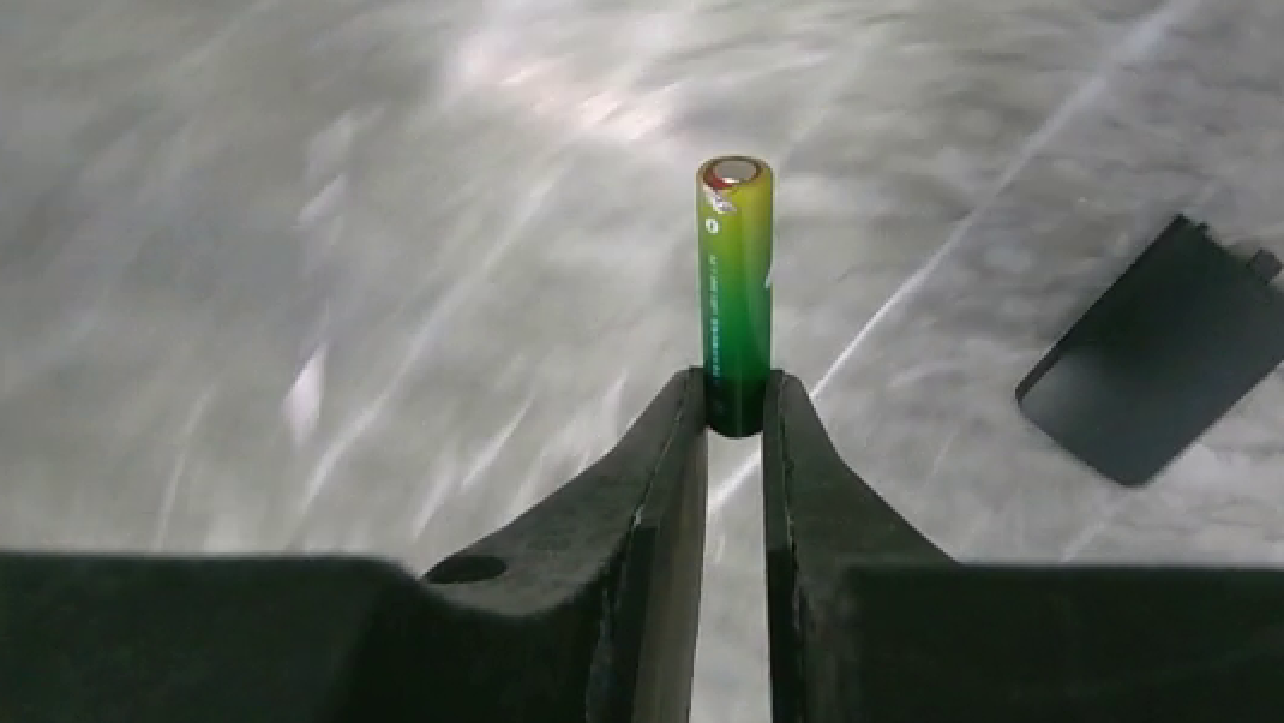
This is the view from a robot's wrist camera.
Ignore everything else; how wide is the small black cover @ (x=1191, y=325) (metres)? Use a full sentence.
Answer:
The real-world width of the small black cover @ (x=1191, y=325) is close to 0.038 m.
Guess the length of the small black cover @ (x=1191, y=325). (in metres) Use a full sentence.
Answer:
From one end to the other, the small black cover @ (x=1191, y=325) is roughly 0.060 m.
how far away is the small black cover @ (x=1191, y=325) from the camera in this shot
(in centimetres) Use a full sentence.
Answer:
From the lens, the small black cover @ (x=1191, y=325) is about 20.0 cm away.
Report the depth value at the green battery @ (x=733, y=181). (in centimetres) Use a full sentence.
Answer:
The green battery @ (x=733, y=181) lies at roughly 12.1 cm from the camera.
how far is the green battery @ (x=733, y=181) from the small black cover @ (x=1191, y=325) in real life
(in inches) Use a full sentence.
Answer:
The actual distance between the small black cover @ (x=1191, y=325) and the green battery @ (x=733, y=181) is close to 4.9 in.
